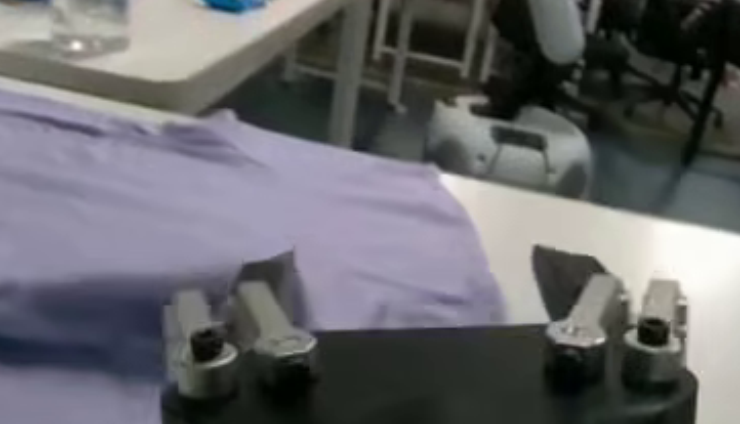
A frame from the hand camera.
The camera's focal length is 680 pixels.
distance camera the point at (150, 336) 12.1 inches
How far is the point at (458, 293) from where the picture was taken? 15.2 inches
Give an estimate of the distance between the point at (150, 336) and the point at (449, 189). 10.3 inches
